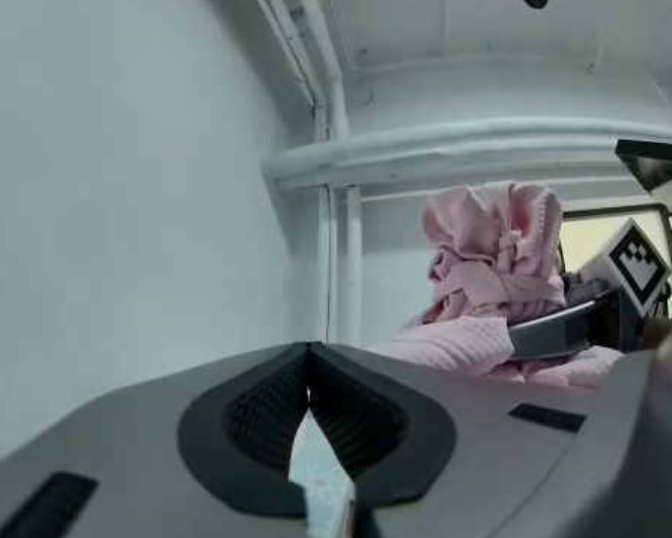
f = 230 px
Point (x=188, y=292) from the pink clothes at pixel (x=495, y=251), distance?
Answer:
About 0.872 m
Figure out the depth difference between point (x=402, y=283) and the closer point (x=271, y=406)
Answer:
About 1.248 m
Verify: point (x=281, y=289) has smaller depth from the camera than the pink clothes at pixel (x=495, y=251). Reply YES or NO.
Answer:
NO
